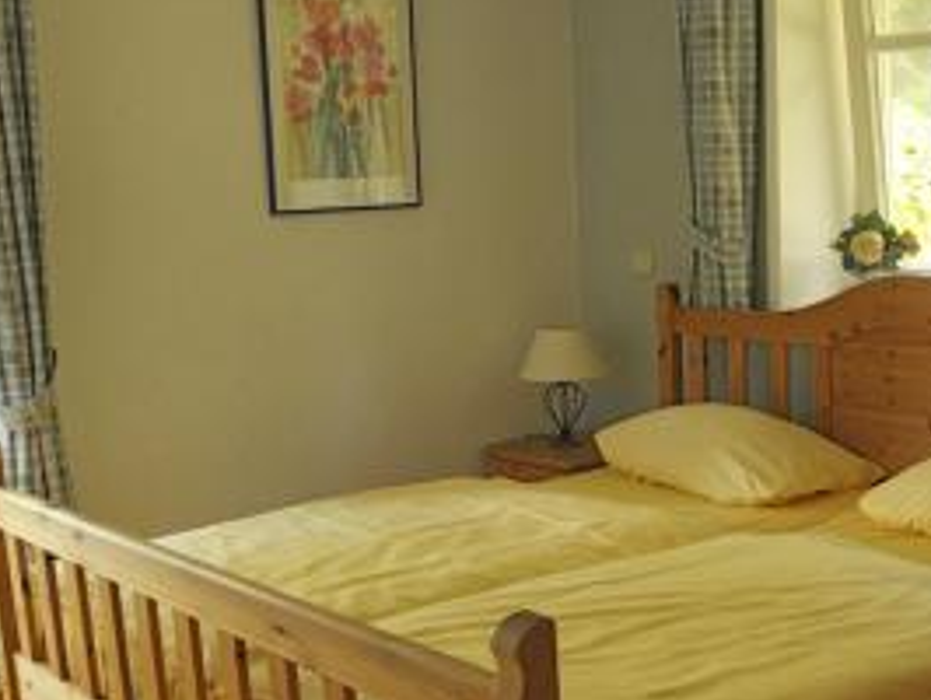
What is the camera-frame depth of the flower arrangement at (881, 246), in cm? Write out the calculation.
Edges: (832, 244), (920, 244)
Actual size across the line of sight ≈ 26.3 cm
Apparent size = 920 - 832 = 88 px
Focal length ≈ 1420 px
Distance from the camera = focal length · actual size / apparent size = 1420 · 26.3 / 88 = 424.4 cm
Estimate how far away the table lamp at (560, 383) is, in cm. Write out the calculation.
Edges: (561, 326), (561, 442)
Actual size across the line of sight ≈ 37.9 cm
Apparent size = 442 - 326 = 116 px
Distance from the camera = focal length · actual size / apparent size = 1420 · 37.9 / 116 = 463.9 cm
